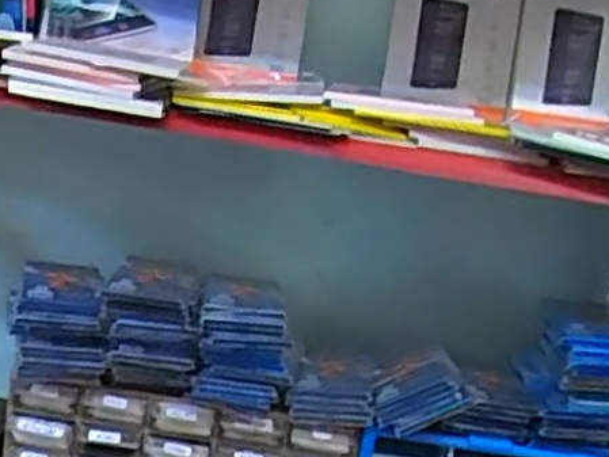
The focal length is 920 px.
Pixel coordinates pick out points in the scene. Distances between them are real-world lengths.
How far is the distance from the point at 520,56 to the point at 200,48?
51.2 centimetres

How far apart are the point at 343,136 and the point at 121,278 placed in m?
0.39

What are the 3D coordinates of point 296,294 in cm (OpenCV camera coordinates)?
(-1.4, 11.3, 155.6)

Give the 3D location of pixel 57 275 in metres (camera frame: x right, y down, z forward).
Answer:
(-0.381, 0.073, 1.400)

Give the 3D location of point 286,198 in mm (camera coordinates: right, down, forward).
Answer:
(-31, -52, 1608)

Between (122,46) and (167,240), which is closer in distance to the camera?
(122,46)

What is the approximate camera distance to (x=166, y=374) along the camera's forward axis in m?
1.34

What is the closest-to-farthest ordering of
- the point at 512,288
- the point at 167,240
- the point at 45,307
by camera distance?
the point at 45,307 → the point at 512,288 → the point at 167,240

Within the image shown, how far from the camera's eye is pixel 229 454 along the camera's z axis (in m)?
1.37

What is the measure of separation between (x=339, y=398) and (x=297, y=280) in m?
0.26

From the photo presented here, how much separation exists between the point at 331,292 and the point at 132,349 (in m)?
0.37

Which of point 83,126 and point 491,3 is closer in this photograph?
point 491,3

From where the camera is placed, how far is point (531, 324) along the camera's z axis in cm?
154.3

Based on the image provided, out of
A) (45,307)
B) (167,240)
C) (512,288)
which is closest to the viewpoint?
(45,307)

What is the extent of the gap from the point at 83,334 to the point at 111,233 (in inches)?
16.49

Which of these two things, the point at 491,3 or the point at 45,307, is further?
the point at 491,3

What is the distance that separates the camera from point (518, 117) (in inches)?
59.80

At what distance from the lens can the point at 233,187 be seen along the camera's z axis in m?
1.66

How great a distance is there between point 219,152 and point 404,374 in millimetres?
548

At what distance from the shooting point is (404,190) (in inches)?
61.19

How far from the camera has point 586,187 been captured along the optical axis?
1.19 metres

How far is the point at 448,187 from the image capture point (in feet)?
5.15

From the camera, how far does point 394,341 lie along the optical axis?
145.9cm
